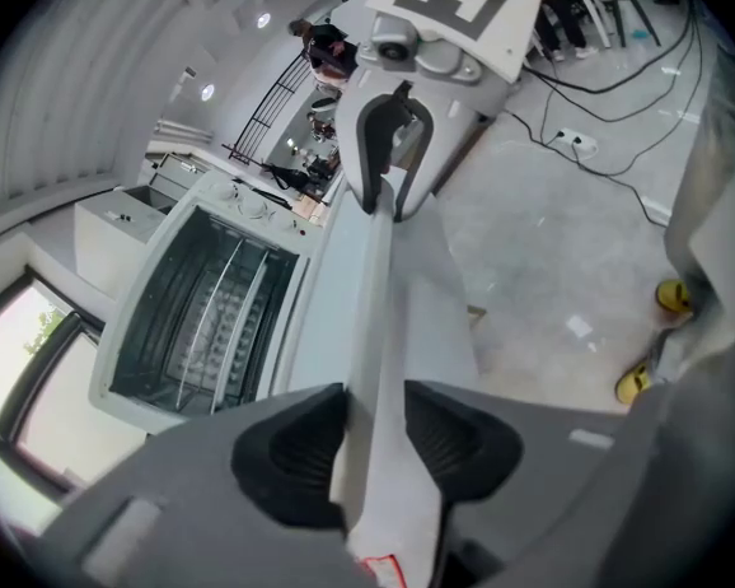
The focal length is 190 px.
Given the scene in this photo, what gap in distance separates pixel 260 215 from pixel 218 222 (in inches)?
3.08

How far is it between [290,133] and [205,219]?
6.75 m

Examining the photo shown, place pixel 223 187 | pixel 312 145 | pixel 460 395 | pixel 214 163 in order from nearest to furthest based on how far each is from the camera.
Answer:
1. pixel 460 395
2. pixel 223 187
3. pixel 214 163
4. pixel 312 145

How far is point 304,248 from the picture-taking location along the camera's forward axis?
35.0cm

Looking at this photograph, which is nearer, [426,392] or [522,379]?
[426,392]

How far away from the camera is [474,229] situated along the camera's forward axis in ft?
3.07

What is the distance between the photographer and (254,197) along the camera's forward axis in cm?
29.7

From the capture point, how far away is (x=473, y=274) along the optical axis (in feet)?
2.84

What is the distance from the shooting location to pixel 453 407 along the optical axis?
2.38 inches

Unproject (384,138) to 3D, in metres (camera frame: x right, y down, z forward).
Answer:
(0.014, -0.132, 0.136)

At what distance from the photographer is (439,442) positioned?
0.06m

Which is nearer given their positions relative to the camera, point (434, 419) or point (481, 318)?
point (434, 419)

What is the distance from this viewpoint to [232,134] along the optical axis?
3778mm

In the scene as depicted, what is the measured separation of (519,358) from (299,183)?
2472 mm

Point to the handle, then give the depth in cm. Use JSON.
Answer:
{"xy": [374, 298], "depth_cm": 11.4}

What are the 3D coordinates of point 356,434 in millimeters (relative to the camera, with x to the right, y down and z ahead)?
(-6, 71, 85)

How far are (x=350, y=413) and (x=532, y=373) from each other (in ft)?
2.44

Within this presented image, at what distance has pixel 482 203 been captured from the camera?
939mm

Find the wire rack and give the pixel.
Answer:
[202, 311]
